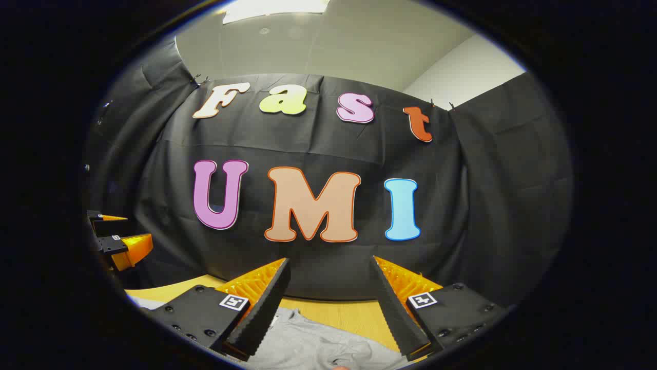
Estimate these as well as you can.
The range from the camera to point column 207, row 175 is 0.555 m.
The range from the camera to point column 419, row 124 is 0.913 m.
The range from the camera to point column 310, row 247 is 0.620 m.
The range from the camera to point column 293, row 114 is 0.736 m.
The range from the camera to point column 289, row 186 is 0.647 m.
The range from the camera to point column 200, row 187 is 0.540 m.
